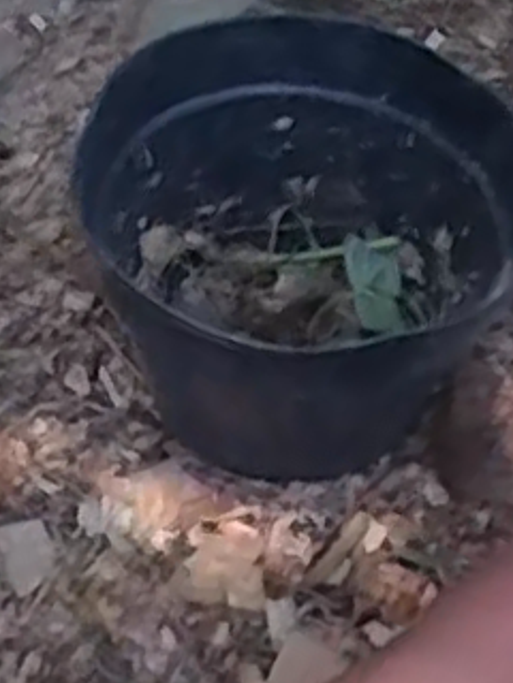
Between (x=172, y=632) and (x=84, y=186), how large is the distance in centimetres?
21.2

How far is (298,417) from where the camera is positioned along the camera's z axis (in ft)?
1.898

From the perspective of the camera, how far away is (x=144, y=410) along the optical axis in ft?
2.236

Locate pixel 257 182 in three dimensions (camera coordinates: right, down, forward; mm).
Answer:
(1, -94, 725)

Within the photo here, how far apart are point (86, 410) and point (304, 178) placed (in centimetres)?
18.0

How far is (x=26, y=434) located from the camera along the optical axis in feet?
2.097

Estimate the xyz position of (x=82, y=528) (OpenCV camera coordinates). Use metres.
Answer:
(-0.081, 0.086, 0.596)

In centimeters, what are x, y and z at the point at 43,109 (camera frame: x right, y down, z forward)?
(-15.4, -16.8, 89.2)

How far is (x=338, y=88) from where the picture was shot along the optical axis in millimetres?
666

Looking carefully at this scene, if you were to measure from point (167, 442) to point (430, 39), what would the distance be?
40.3cm

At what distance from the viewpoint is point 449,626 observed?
34.7cm

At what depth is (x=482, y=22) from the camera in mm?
914

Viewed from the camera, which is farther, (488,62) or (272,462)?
(488,62)

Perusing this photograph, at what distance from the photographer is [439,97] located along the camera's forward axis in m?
0.634

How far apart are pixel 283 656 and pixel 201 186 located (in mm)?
278

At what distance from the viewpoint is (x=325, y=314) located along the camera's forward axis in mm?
639

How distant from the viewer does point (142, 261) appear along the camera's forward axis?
0.666m

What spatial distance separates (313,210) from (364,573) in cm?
22.5

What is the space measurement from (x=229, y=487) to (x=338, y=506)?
56mm
